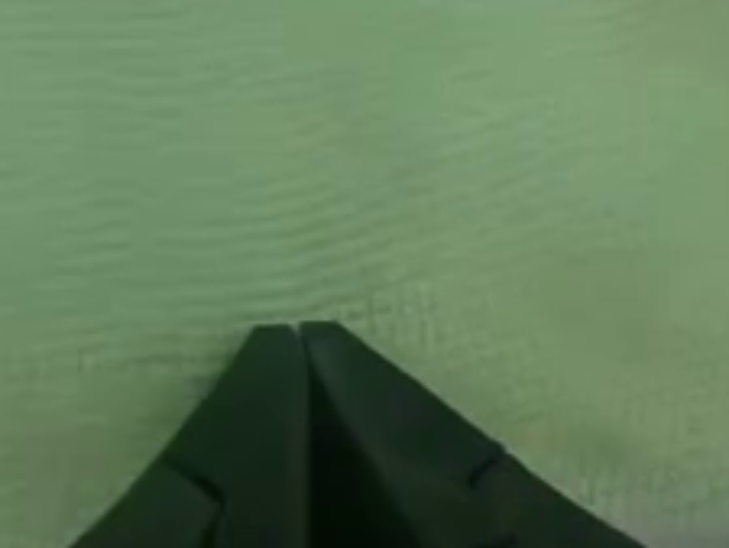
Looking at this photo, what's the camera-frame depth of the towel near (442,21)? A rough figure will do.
About 13 centimeters.

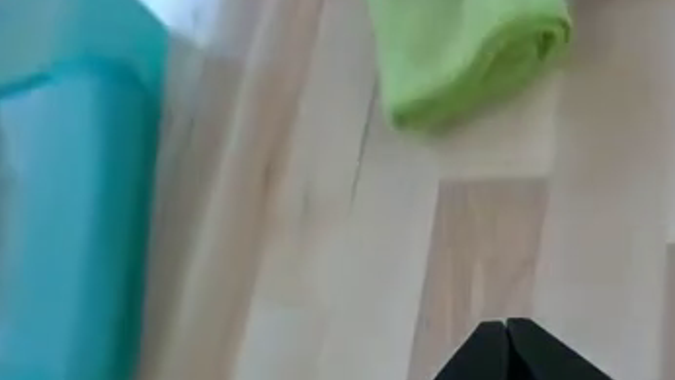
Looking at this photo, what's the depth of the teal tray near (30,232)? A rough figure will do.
About 34 centimeters.

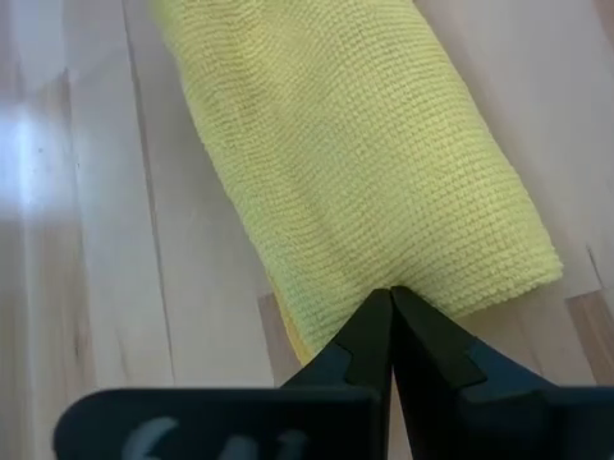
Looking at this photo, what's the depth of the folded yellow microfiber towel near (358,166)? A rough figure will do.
About 11 centimeters.

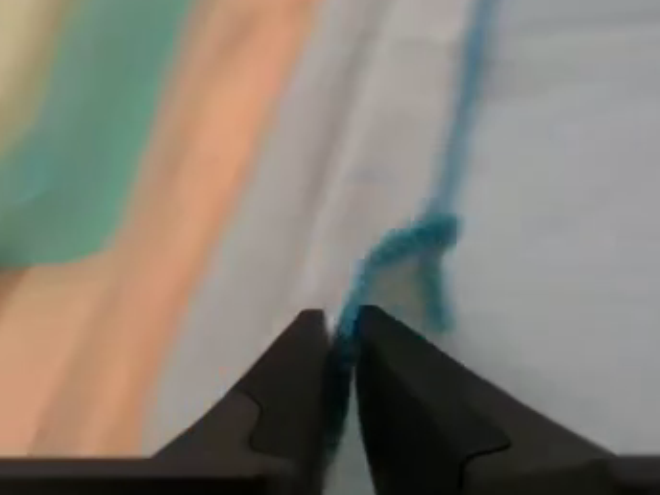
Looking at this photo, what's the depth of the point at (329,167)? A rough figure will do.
About 24 centimeters.

